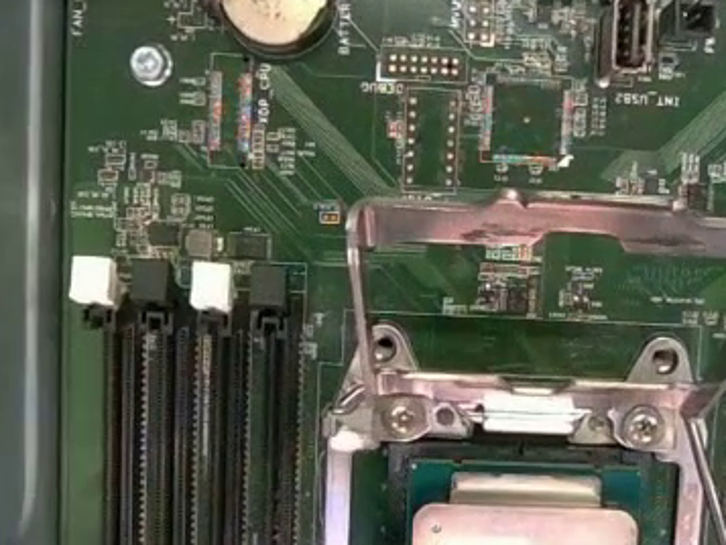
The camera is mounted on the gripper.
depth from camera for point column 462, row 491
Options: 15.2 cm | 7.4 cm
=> 15.2 cm
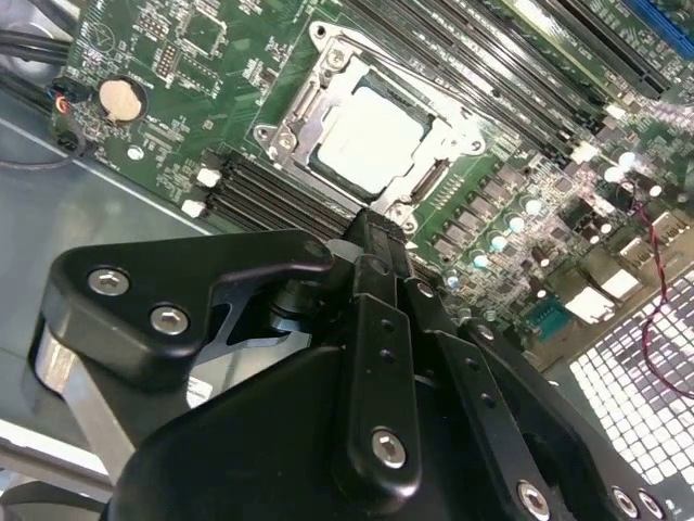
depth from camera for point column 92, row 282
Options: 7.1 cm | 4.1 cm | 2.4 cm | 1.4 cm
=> 7.1 cm
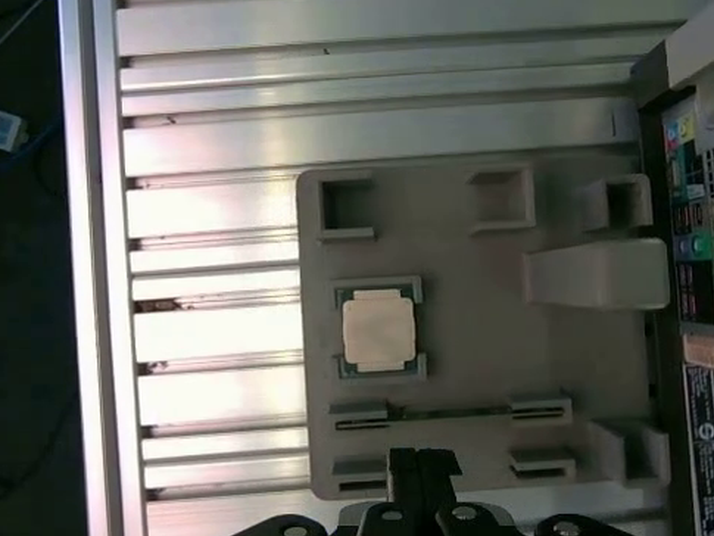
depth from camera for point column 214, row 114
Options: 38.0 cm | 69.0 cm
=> 38.0 cm
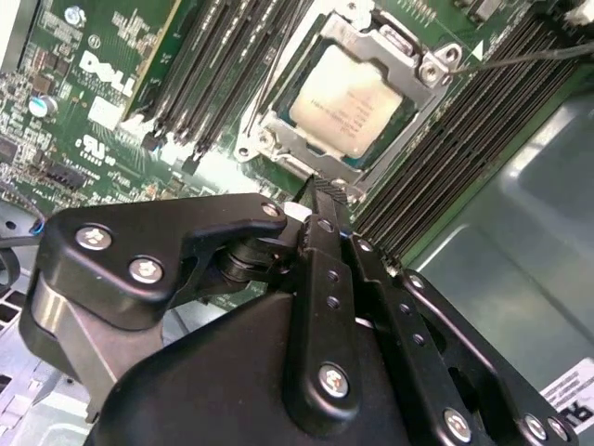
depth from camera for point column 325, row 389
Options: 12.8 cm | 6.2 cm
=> 6.2 cm
